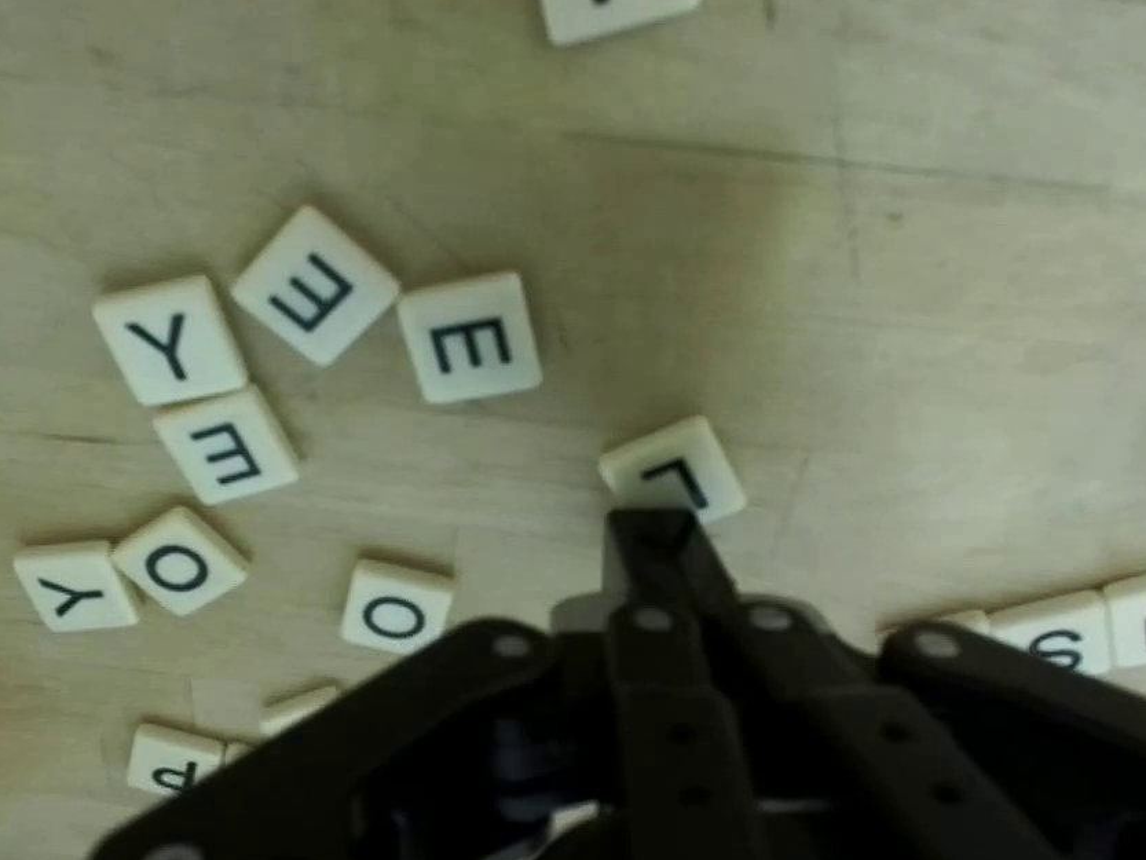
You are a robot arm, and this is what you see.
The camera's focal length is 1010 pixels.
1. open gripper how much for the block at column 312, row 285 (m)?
0.019m
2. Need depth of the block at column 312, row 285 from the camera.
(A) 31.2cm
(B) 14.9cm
(B) 14.9cm
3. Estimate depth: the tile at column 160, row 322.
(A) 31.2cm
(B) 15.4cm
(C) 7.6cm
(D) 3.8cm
(B) 15.4cm
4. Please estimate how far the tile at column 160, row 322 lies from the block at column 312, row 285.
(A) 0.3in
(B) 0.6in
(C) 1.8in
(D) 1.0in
(D) 1.0in
